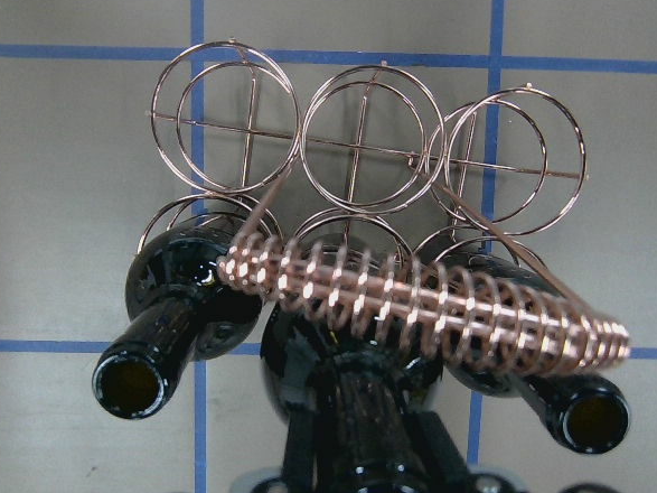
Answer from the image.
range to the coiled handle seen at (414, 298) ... 16.7 centimeters.
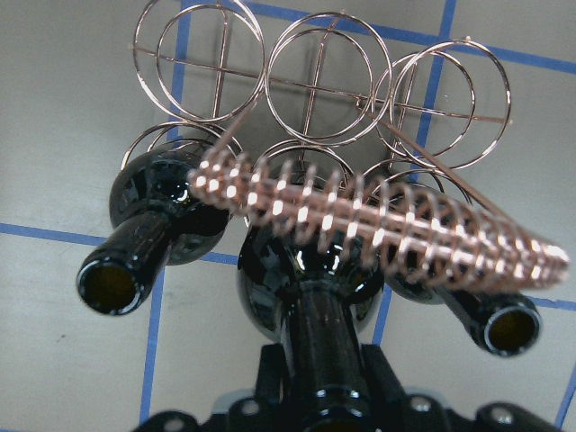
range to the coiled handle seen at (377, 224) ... 16.0 centimeters.
